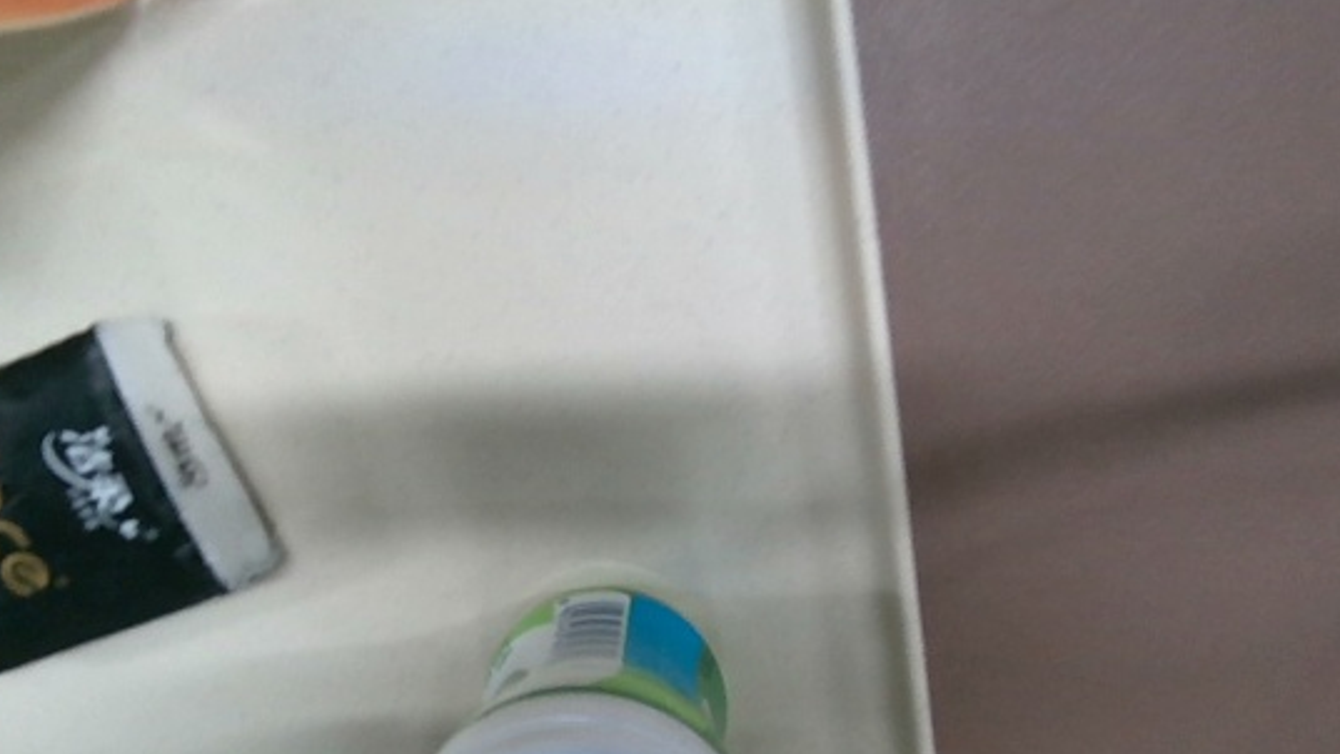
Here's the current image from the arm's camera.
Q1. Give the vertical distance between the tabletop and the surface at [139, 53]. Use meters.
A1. 0.000 m

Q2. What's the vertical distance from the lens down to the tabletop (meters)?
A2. 0.189 m

